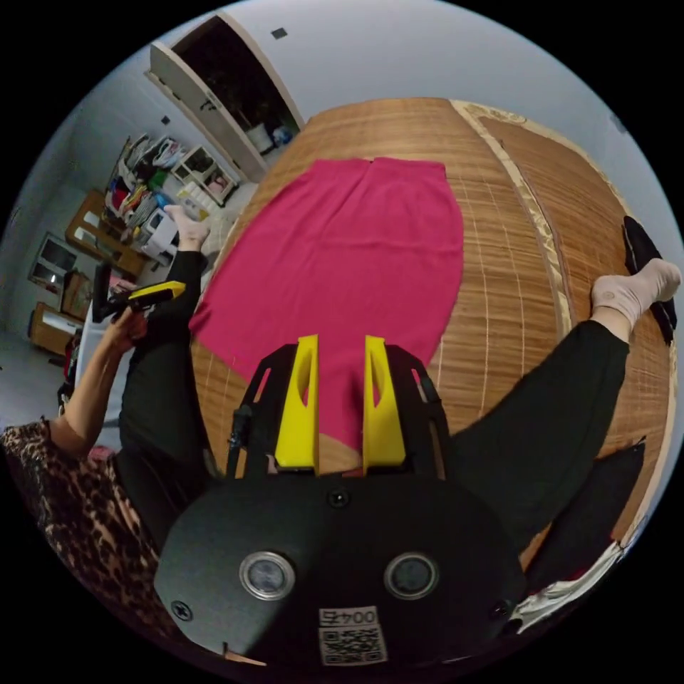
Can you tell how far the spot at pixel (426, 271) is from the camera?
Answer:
35 cm
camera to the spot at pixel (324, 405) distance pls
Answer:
36 cm
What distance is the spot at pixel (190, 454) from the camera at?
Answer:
38 cm
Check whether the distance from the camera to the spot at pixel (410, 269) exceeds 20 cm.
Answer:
yes
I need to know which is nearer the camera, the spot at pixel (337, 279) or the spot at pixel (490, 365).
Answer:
the spot at pixel (490, 365)
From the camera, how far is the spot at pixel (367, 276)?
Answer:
39 cm
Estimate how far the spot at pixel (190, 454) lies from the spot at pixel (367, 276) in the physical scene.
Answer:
61 cm
